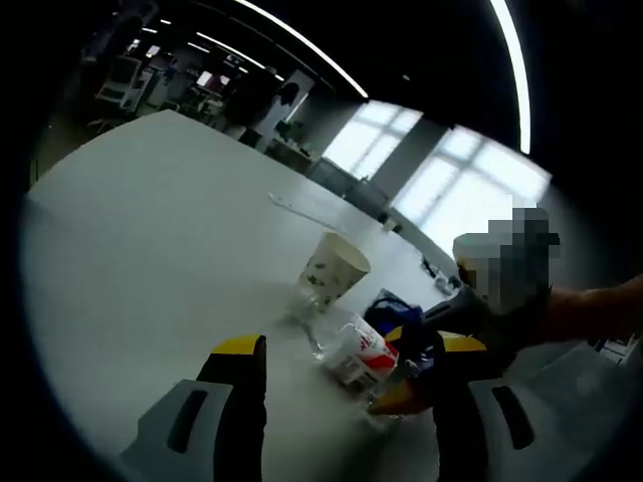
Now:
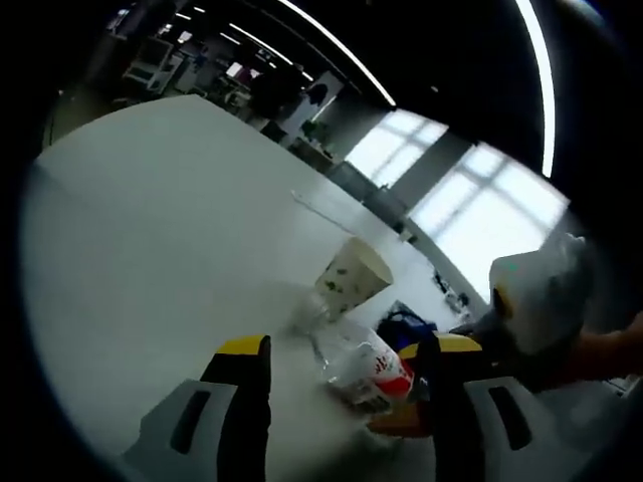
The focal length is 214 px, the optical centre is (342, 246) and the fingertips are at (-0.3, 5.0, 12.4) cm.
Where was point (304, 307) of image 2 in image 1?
[295, 299]
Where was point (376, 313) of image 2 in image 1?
[362, 302]
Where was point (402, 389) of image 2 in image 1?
[387, 365]
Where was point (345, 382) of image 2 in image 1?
[336, 361]
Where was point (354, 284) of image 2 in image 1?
[333, 276]
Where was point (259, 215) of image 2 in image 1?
[242, 222]
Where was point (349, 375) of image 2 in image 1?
[338, 355]
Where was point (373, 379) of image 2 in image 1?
[359, 356]
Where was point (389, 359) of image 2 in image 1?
[373, 339]
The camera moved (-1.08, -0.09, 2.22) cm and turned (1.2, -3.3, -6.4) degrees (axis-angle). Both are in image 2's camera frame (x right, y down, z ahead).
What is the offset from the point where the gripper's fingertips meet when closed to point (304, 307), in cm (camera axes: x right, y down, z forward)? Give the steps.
In image 1: (295, 299)
Lens distortion: small
Corrected for the turn = (295, 299) rotated by (-1.2, 3.3, 6.4) degrees = (302, 298)
Shift in y = 298 − 307 = -9 px, too small to triangulate
Estimated depth ≈ 19.1 cm
Right of the camera ≈ -3.5 cm
Down from the camera ≈ 5.6 cm
From the fingertips = (right, down, depth) − fingertips = (-3.5, 5.6, 19.1) − (-0.3, 5.0, 12.4) = (-3.2, 0.6, 6.7) cm
Between the fingers? no
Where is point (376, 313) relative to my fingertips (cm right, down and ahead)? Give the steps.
In image 1: (362, 302)
Lens distortion: small
Corrected for the turn = (362, 302) rotated by (-1.2, 3.3, 6.4) degrees = (368, 310)
Shift in x = 368 − 376 = -8 px, too small to triangulate
Estimated depth ≈ 32.9 cm
Right of the camera ≈ 5.5 cm
Down from the camera ≈ 10.7 cm
From the fingertips = (right, down, depth) − fingertips = (5.5, 10.7, 32.9) − (-0.3, 5.0, 12.4) = (5.8, 5.7, 20.5) cm
Between the fingers? no
